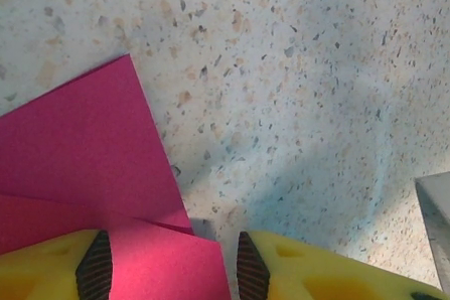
fingertip offset to the paper plane at [46, 155]: left by 1.0 inches, up by 1.1 inches and back by 0.1 inches
